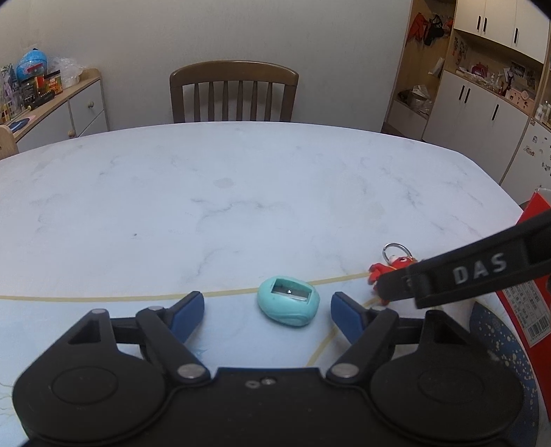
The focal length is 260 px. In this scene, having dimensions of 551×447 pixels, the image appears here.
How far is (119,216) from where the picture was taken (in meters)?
0.214

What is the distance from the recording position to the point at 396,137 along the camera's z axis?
0.448 metres

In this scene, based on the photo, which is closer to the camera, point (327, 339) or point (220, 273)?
point (327, 339)

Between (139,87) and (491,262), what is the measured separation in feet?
3.637

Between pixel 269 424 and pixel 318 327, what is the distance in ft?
0.409

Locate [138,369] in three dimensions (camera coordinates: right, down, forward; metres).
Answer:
(-0.035, 0.037, 0.053)

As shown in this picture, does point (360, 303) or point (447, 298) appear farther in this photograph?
point (360, 303)

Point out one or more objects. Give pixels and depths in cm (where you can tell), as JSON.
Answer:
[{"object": "wooden chair", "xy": [234, 71], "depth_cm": 79.9}, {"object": "red box", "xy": [520, 301]}, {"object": "keychain", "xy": [392, 264]}, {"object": "teal egg-shaped pencil sharpener", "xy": [288, 301], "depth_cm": 15.0}, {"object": "white marble table", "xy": [222, 192], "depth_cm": 25.4}]

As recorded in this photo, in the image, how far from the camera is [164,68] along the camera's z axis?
2.619ft

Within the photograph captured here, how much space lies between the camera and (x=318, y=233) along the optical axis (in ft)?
0.743

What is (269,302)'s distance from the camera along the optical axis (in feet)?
0.500

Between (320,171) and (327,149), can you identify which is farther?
(327,149)

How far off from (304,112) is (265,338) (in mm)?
1103

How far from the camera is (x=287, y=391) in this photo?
2.03 inches

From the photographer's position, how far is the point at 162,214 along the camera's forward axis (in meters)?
0.222

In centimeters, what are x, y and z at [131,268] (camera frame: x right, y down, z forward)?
(-10.9, 3.3, 17.5)

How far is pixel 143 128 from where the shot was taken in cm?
35.9

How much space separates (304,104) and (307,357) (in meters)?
1.102
